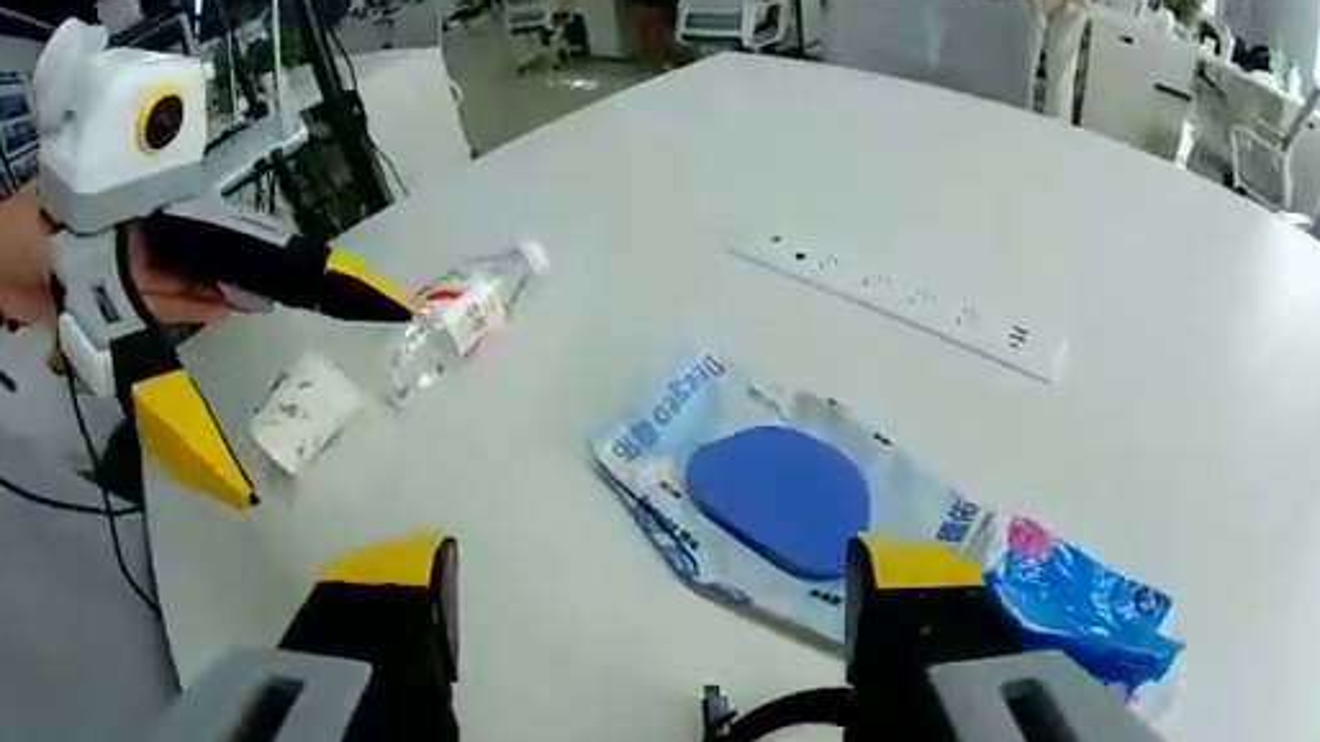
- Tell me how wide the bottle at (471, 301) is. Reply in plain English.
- From the image, the width of the bottle at (471, 301) is estimated at 2.2 inches.
